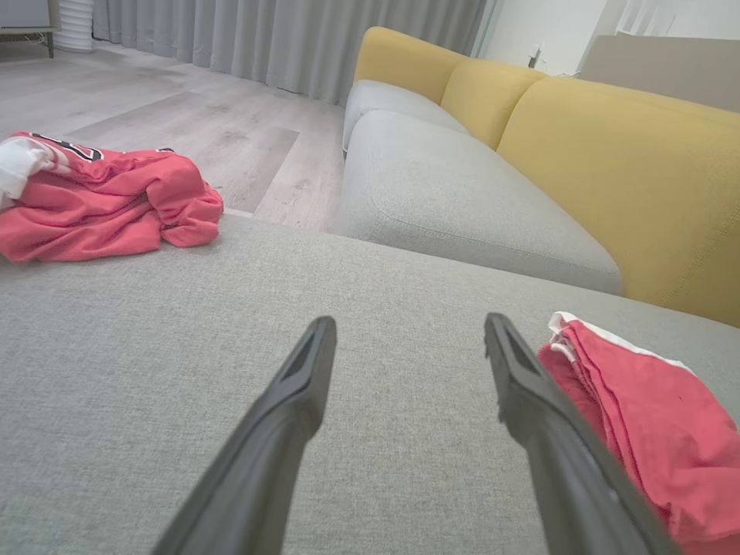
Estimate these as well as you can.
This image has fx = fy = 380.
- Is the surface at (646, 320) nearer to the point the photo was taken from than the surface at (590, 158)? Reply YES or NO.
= YES
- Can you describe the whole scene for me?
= This is an indoor room with a sofa that has grey seats and a yellow back, seen from just behind two dark gripper fingers. A crumpled red and white fabric item lies on the left of the grey surface, and a neater red and white one lies on the right. Behind them are a pale wood-look floor and long grey curtains.
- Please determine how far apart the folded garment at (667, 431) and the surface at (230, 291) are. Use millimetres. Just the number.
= 306
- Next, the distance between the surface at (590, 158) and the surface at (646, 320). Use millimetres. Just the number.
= 706
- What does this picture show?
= A gripper's two dark fingers reach over a grey upholstered surface with red and white fabric items lying on either side.
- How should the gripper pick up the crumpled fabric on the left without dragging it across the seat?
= Pinch a raised fold near the middle of the bundle and lift it straight up.
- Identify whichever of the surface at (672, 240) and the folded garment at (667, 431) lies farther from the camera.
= surface at (672, 240)
